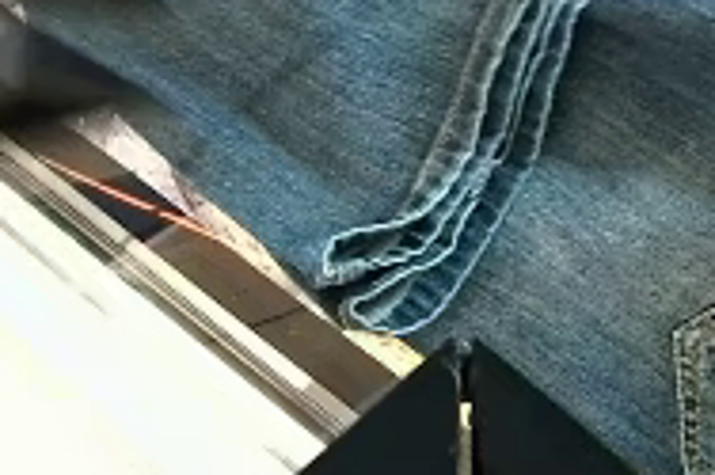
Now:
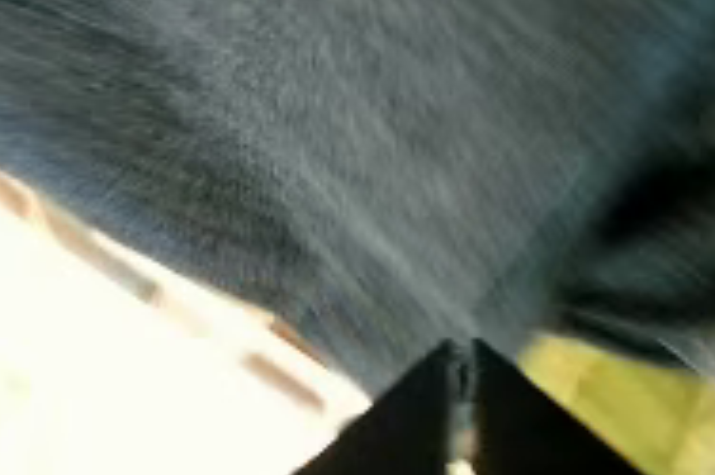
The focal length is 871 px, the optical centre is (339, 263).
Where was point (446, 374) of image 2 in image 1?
on the gripper
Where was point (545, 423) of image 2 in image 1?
on the gripper
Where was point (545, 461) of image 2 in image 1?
on the gripper
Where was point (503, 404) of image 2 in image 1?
on the gripper
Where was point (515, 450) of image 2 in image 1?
on the gripper
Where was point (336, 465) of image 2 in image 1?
on the gripper
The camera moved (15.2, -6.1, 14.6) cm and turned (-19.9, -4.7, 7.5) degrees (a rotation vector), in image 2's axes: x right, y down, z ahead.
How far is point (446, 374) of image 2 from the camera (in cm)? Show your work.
In image 1: it moves with the camera, so can't triangulate
Estimated depth ≈ 15.0 cm
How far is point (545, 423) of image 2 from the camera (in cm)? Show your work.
In image 1: it moves with the camera, so can't triangulate
Estimated depth ≈ 12.7 cm
